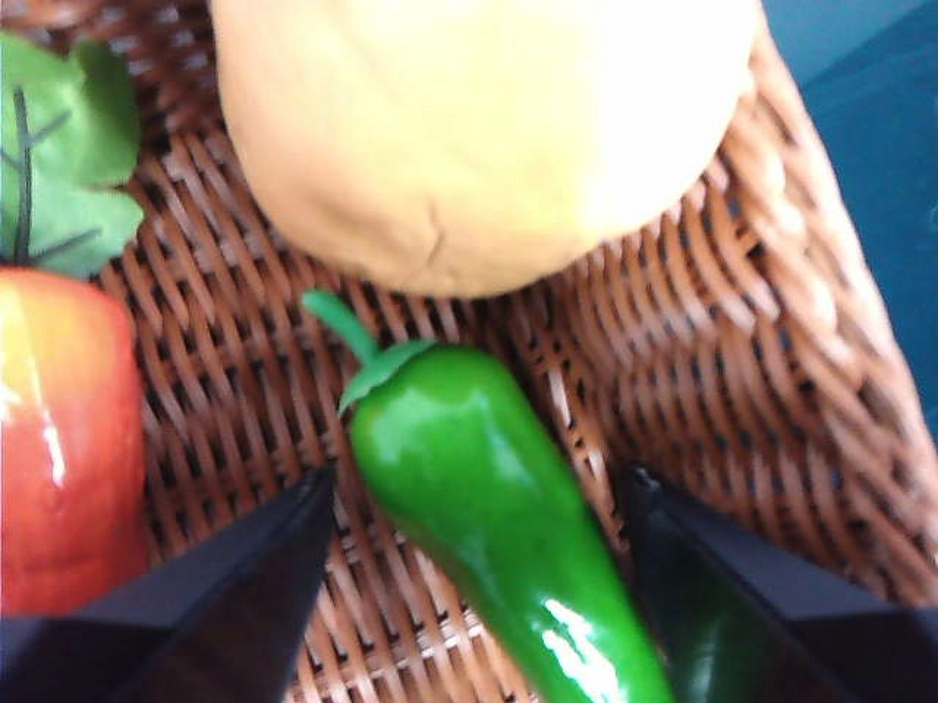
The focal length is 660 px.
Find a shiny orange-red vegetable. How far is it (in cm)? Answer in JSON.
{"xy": [59, 441], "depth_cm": 10.7}
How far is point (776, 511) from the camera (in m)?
0.113
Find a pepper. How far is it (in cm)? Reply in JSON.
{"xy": [491, 519], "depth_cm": 11.4}
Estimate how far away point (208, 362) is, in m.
0.144
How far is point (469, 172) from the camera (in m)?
0.081
